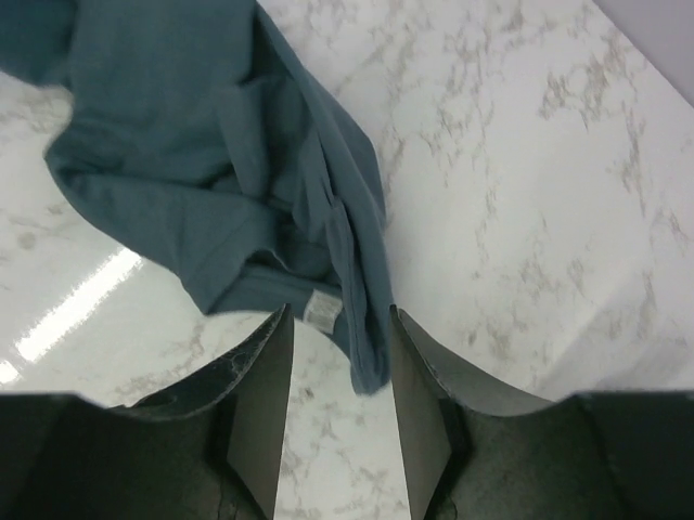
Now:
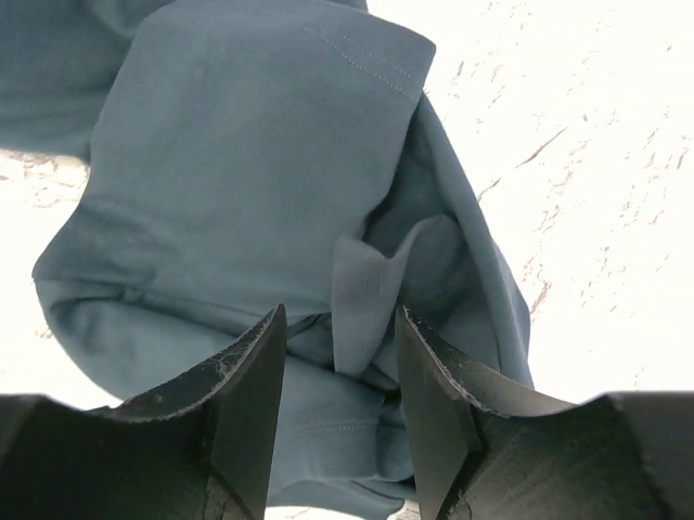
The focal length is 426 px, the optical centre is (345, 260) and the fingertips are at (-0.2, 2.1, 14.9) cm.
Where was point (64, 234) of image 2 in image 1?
[63, 137]
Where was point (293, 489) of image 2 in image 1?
[236, 293]
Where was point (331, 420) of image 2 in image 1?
[247, 231]
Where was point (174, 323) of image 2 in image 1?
[136, 180]
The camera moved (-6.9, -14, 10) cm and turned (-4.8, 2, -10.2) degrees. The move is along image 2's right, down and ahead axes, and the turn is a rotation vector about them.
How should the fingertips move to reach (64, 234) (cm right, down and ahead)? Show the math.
Same point in image 1: (63, 137)
Lens distortion: small
With the camera's turn undone = (63, 137) rotated by (4.8, -2, 10.2) degrees = (62, 41)
Shift in y = 41 - 234 = -193 px
Pixels from centre = 41 - 260 = -219 px
Depth = (focal length · move down - pixels from centre · move ahead) / shift = (426 · (-14) - (-219) · 10) / (-193) = (-5964 - (-2190)) / (-193) = -3774 / (-193) = 19.6 cm
Right of the camera = (x - centre x) · depth / focal length = (64 - 345) · 19.6 / 426 = -12.9 cm
Down from the camera = (y - centre y) · depth / focal length = (234 - 260) · 19.6 / 426 = -1.2 cm
Offset = (right, down, depth) - fingertips = (-12.9, -1.2, 19.6) - (-0.2, 2.1, 14.9) = (-12.7, -3.3, 4.7) cm
Between the fingers? no
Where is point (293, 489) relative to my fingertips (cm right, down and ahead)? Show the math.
Same point in image 1: (236, 293)
Lens distortion: small
With the camera's turn undone = (236, 293) rotated by (4.8, -2, 10.2) degrees = (219, 236)
Shift in y = 236 - 489 = -253 px
Pixels from centre = 236 - 260 = -24 px
Depth = (focal length · move down - pixels from centre · move ahead) / shift = (426 · (-14) - (-24) · 10) / (-253) = (-5964 - (-240)) / (-253) = -5724 / (-253) = 22.6 cm
Right of the camera ≈ -2.8 cm
Down from the camera ≈ 12.3 cm
Offset = (right, down, depth) - fingertips = (-2.8, 12.3, 22.6) - (-0.2, 2.1, 14.9) = (-2.6, 10.2, 7.7) cm
Between the fingers? no
